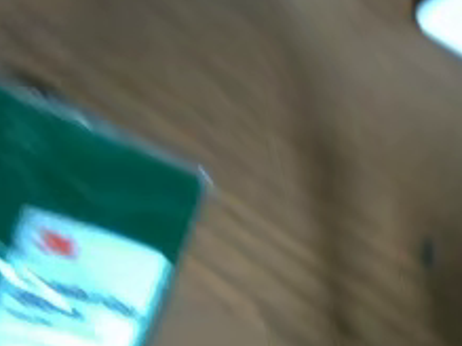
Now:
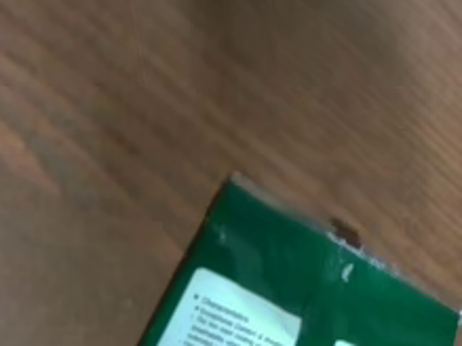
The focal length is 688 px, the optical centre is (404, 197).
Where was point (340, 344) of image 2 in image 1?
[32, 215]
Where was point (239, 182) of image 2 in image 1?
out of view
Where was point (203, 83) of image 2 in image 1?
out of view
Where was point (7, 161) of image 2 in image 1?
out of view
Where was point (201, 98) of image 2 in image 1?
out of view
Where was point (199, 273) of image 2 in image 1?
out of view
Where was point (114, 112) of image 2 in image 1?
out of view
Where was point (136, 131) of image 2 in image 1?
out of view
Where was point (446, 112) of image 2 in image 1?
out of view
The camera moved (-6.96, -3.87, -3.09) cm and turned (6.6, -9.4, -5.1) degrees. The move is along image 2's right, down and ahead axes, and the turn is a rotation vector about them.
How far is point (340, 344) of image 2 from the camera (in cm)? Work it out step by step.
In image 1: (32, 215)
Lens distortion: small
Corrected for the turn = (32, 215) rotated by (-6.6, 9.4, 5.1) degrees = (162, 264)
Parallax in x = 162 - 340 = -178 px
Pixels from centre = 162 - 404 = -242 px
Depth = (focal length * move right - pixels from centre * move ahead) / parallax = (688 * (-6.96) - (-242) * (-3.09)) / (-178) = (-4788.48 - 747.78) / (-178) = -5536.26 / (-178) = 31.1 cm
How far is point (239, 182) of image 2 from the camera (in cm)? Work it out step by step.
In image 1: out of view, so can't triangulate
Depth by eye ~ 30.5 cm
